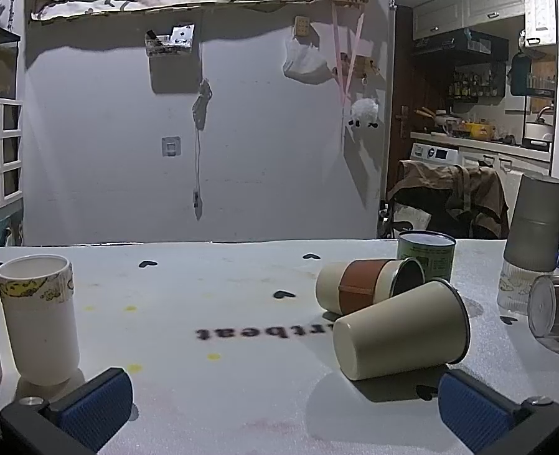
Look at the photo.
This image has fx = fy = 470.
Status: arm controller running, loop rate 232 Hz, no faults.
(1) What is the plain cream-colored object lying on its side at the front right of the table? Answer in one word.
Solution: Cup
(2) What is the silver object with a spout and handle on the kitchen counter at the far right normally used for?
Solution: Boiling water
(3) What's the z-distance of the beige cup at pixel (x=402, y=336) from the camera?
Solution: roughly 366 mm
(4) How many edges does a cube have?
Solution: A cube has 12 edges.
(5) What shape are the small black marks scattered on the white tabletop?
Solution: Heart shapes
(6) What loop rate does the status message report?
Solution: The reported loop rate is 232 Hz.
